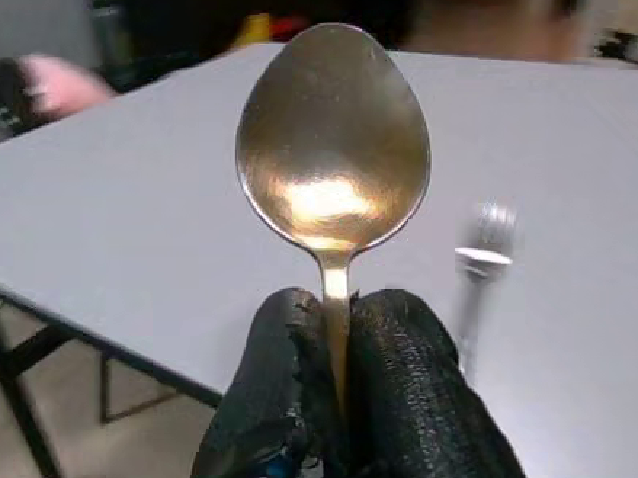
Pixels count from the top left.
Find the distance between point x=263, y=193 and point x=305, y=363. Answer in a sentence. The actual distance between point x=263, y=193 and point x=305, y=363 is close to 5.5 cm.
What's the camera depth reading for point x=599, y=401? Answer in a sentence. The scene depth at point x=599, y=401 is 27.2 cm.
How far away does point x=355, y=111 sit from the point where this was shot? Answer in a sentence. The image puts point x=355, y=111 at a depth of 12.2 cm.
Which of the two, point x=263, y=193 or point x=307, y=308, is further from the camera? Answer in a sentence. Between point x=263, y=193 and point x=307, y=308, the greater distance from the camera belongs to point x=263, y=193.
Could you estimate how far point x=394, y=304 is from the camera? Answer in a sentence. Along the camera's viewing axis, point x=394, y=304 is 8.8 cm out.
What's the depth of point x=157, y=102 in this frame? Answer in a sentence. Looking through the camera, point x=157, y=102 is about 76.2 cm away.
